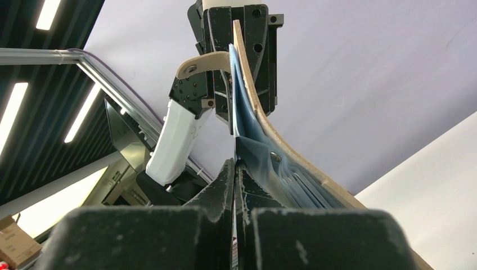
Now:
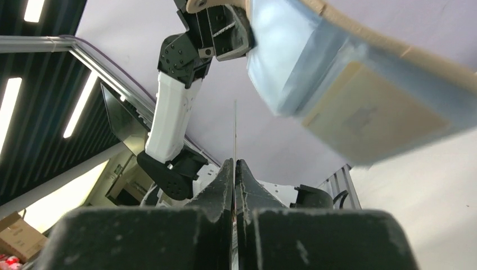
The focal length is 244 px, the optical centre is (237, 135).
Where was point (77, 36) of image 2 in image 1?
[85, 50]
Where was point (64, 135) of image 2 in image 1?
[66, 140]
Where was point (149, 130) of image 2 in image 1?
[151, 149]
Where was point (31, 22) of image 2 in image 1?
[42, 29]
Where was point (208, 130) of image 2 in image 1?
[209, 149]
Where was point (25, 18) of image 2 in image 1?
[37, 27]
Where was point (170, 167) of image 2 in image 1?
[168, 189]
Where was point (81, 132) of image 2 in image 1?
[82, 138]
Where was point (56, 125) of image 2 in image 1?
[58, 131]
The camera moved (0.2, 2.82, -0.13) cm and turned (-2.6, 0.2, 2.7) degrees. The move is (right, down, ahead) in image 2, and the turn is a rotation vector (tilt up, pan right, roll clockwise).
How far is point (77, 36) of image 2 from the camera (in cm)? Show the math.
In image 1: (85, 50)
Lens distortion: small
With the camera's turn undone = (85, 50) rotated by (2.6, -0.2, -2.7) degrees = (77, 45)
Parallax in y = 45 - 36 = 9 px, too small to triangulate
Depth by eye: about 80.6 cm
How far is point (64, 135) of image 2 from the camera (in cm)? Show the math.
In image 1: (66, 140)
Lens distortion: small
With the camera's turn undone = (66, 140) rotated by (2.6, -0.2, -2.7) degrees = (65, 137)
Parallax in y = 137 - 135 = 2 px, too small to triangulate
Depth by eye: about 349.7 cm
